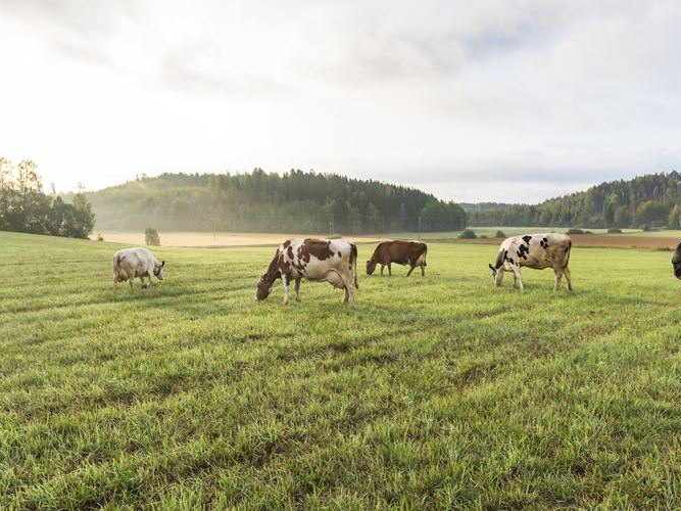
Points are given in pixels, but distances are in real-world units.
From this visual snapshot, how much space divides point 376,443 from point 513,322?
19.0ft

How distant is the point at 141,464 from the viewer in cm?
298

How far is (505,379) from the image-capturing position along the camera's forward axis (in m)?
4.74

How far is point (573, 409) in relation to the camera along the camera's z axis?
3.99m

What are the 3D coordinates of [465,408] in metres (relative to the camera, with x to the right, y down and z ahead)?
(1.40, 1.73, 3.96)

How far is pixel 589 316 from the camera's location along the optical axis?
8.70 metres

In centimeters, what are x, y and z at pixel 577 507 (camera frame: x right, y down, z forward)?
(176, 188, 265)

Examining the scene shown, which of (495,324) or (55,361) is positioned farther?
(495,324)

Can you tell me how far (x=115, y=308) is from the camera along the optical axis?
366 inches

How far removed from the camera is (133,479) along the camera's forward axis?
9.15 feet

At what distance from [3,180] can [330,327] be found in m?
79.3

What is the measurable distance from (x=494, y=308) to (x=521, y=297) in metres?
2.17

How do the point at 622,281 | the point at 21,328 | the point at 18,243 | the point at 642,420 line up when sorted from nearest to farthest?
1. the point at 642,420
2. the point at 21,328
3. the point at 622,281
4. the point at 18,243

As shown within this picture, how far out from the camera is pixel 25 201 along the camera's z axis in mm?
59153

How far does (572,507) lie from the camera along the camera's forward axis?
2.66 m

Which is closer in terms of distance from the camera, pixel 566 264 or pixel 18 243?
pixel 566 264

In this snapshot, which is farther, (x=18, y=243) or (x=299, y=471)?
(x=18, y=243)

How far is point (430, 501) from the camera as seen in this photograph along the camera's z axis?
2660 mm

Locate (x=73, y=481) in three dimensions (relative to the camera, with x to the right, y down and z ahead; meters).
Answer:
(-2.21, 1.87, 2.75)

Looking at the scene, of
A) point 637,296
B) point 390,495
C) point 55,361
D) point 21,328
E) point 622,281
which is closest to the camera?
point 390,495

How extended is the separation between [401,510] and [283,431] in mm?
1373

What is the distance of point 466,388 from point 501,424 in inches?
33.3

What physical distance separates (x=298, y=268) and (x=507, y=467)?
7876 mm
